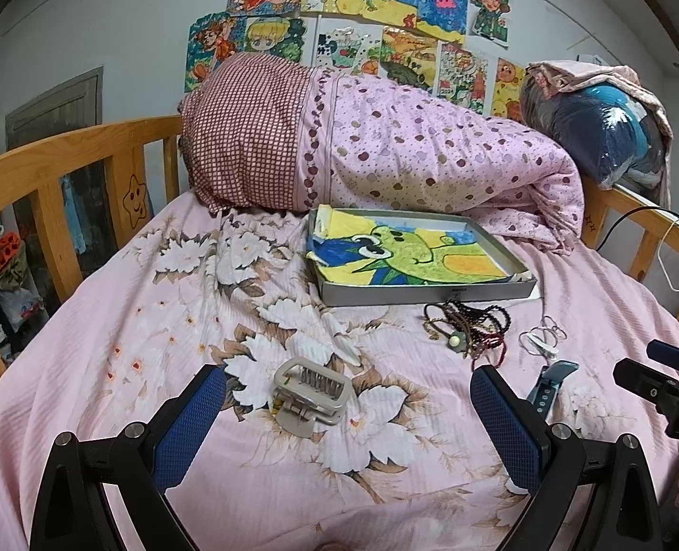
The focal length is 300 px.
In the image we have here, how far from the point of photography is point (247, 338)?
28.8 cm

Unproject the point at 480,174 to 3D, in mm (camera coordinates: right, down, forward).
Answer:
(277, -201, 508)

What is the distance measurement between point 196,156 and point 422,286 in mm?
491

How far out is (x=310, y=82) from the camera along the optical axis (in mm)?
540

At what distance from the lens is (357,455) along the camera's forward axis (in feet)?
0.619

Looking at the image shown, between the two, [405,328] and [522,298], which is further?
[522,298]

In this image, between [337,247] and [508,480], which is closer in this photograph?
[508,480]

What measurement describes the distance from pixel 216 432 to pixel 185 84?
1303 mm

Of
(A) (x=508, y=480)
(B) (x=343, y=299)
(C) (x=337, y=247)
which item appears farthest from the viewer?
(C) (x=337, y=247)

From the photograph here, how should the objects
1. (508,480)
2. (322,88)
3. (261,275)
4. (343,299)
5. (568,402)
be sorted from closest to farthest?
(508,480) < (568,402) < (343,299) < (261,275) < (322,88)

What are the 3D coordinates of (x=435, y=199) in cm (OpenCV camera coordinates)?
(19.2, -15.4, 55.8)

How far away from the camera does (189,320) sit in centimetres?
28.9

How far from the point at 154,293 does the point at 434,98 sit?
72.3 centimetres

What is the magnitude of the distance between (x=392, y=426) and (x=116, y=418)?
0.236 m

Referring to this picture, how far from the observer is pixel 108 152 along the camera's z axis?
0.324 metres

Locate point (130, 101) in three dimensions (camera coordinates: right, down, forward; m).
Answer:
(-0.937, -0.786, 0.888)

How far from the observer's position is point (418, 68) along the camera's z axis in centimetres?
101.6

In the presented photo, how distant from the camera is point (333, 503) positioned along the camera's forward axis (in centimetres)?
15.1

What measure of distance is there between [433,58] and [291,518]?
147.6 cm

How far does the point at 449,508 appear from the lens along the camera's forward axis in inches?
5.69

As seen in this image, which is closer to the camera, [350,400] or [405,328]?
[350,400]

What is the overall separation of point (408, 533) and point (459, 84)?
1.494 meters

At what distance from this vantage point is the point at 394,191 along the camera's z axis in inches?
21.56
